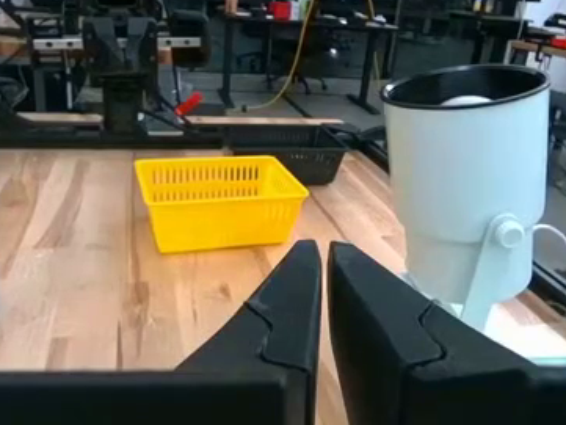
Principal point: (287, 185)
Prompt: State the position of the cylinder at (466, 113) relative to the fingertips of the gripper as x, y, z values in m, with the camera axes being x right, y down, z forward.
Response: 0.097, -0.057, 0.190

